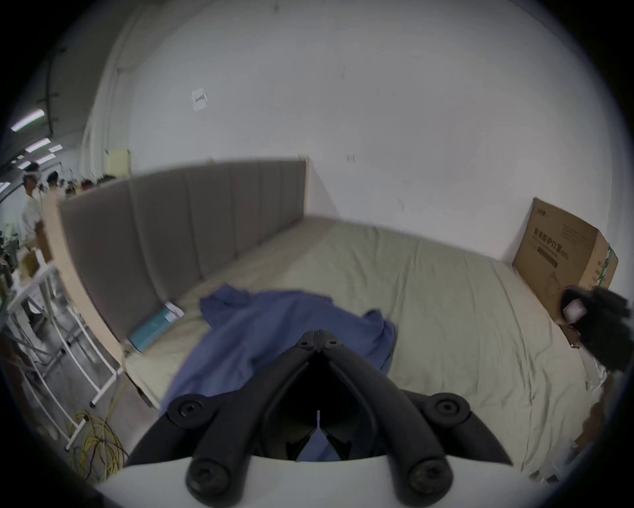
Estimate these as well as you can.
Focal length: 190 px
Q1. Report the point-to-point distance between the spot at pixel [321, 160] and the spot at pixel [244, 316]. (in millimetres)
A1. Taking depth into account, the spot at pixel [321, 160] and the spot at pixel [244, 316] are 981 mm apart.

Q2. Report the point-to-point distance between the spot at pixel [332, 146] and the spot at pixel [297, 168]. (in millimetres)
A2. Taking depth into account, the spot at pixel [332, 146] and the spot at pixel [297, 168] are 267 mm apart.

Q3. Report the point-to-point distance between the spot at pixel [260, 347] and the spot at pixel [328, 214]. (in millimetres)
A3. Taking depth into account, the spot at pixel [260, 347] and the spot at pixel [328, 214] are 973 mm apart.

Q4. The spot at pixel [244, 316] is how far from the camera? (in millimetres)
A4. The distance from the camera to the spot at pixel [244, 316] is 364 mm.

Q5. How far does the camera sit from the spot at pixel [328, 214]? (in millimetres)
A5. In camera coordinates, the spot at pixel [328, 214] has a depth of 1166 mm.

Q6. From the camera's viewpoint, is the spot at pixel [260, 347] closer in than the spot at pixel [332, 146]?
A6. yes

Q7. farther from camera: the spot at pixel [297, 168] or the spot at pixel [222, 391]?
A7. Comparing how far the spot at pixel [297, 168] and the spot at pixel [222, 391] are from the camera, the farther is the spot at pixel [297, 168].

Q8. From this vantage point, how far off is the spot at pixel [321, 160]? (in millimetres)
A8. From the viewpoint of this photo, the spot at pixel [321, 160] is 1036 mm away.

